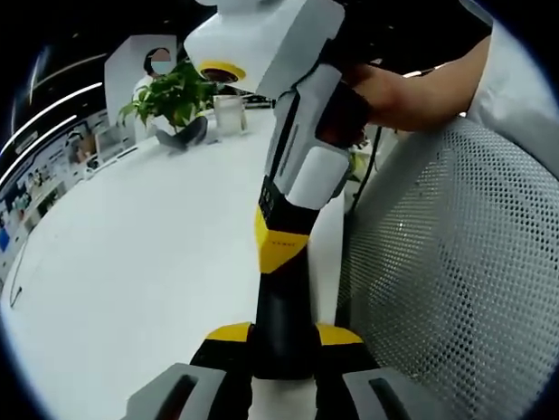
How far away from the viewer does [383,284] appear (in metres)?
0.119

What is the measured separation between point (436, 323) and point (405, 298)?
3.1 centimetres

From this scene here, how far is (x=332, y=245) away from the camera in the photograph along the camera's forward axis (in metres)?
0.181

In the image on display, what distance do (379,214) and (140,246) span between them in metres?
0.271

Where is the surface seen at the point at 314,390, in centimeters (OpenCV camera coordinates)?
(2.1, 11.3, 7.9)

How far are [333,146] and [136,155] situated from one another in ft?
2.680

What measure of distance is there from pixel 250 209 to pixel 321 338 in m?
0.187

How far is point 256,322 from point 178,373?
64mm

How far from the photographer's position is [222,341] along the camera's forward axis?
2.95 inches

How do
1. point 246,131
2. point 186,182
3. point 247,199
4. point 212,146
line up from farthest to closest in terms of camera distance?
point 246,131 > point 212,146 > point 186,182 > point 247,199

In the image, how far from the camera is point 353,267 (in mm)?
163

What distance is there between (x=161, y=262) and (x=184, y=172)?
0.245 m

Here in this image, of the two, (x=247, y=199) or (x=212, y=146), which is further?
(x=212, y=146)

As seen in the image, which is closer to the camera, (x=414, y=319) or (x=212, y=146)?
(x=414, y=319)

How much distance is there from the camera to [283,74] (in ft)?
0.275

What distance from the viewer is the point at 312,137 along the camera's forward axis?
79 mm

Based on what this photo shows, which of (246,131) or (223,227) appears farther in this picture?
(246,131)

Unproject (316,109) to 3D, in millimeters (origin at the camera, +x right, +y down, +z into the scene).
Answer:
(15, -44, 74)

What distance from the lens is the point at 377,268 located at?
13.2cm

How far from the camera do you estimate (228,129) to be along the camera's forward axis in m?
0.559

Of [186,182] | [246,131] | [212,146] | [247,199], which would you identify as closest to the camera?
[247,199]

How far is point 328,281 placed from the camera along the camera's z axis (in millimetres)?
149

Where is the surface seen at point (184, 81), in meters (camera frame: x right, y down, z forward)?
(-0.284, -0.389, 0.425)
